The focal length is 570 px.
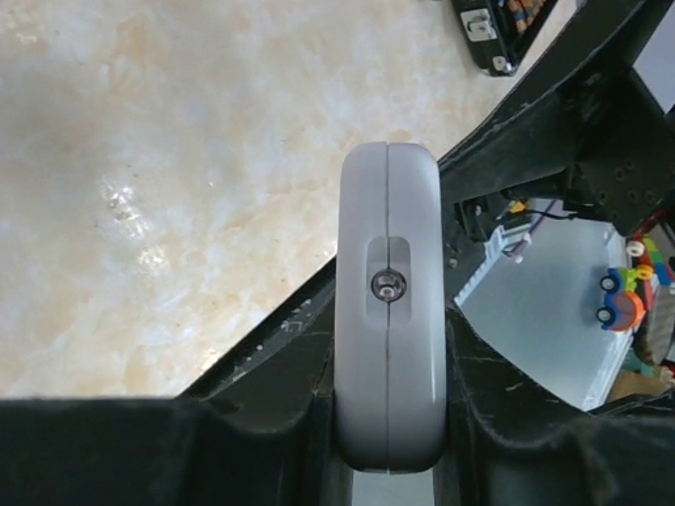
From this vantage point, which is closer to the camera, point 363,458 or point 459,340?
point 363,458

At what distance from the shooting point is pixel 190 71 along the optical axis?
0.992 ft

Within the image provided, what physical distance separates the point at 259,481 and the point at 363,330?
0.038 meters

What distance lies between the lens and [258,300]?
0.361 m

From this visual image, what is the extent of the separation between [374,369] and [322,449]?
13 millimetres

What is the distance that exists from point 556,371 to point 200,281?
0.584m

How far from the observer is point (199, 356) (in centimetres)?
33.6

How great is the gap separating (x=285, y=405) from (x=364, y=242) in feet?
0.089

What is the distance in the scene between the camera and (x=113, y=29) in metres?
0.271

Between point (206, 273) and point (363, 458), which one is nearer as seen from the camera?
point (363, 458)

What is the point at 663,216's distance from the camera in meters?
0.193

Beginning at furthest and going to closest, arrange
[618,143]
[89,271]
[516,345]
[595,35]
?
[516,345] → [89,271] → [618,143] → [595,35]

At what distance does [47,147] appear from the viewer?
0.260m

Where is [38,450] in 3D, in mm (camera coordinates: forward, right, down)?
(36, -18, 12)

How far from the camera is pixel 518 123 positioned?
18.6cm

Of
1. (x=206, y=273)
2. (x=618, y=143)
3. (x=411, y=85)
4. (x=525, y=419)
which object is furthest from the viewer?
(x=411, y=85)

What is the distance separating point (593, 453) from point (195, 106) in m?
0.300

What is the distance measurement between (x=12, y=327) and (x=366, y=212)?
230 millimetres

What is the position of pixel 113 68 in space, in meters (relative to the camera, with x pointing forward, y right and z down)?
(0.274, -0.106, -0.088)

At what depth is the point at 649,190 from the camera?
0.615 ft

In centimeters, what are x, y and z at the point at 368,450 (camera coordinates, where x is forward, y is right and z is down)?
(8.4, 0.5, 2.9)

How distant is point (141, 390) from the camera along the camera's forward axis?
313 millimetres

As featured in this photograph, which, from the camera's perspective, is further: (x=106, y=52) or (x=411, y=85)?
(x=411, y=85)
